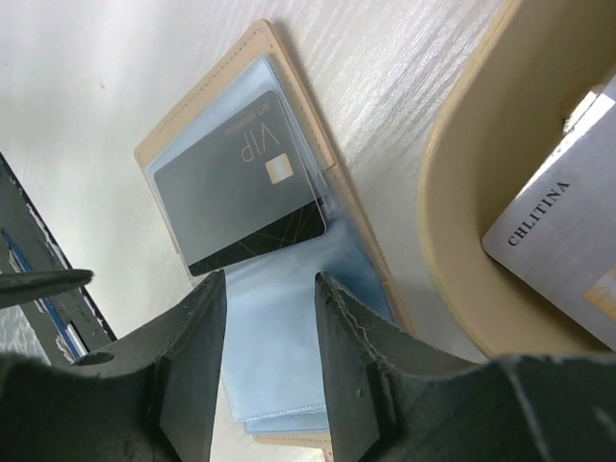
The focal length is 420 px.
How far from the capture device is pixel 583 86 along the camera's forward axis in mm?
97

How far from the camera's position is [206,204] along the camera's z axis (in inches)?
7.15

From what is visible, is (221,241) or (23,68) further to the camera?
(23,68)

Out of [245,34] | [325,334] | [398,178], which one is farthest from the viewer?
[245,34]

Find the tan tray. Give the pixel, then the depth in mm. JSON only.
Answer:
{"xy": [465, 192], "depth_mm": 102}

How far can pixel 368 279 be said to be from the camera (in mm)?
146

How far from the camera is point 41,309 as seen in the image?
0.333m

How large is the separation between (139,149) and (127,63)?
4.4cm

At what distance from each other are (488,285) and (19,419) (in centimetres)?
9.4

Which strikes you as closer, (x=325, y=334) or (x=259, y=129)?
(x=325, y=334)

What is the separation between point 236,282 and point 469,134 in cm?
11.5

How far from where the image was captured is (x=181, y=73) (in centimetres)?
18.2

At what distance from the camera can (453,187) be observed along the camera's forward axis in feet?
0.324

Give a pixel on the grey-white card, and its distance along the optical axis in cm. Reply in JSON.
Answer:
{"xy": [599, 221], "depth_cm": 9.0}

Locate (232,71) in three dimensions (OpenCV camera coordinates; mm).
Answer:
(-30, -63, 163)

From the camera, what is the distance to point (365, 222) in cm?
14.5

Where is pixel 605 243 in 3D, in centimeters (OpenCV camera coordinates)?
(6.0, 0.2, 8.9)

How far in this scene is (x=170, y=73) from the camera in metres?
0.186
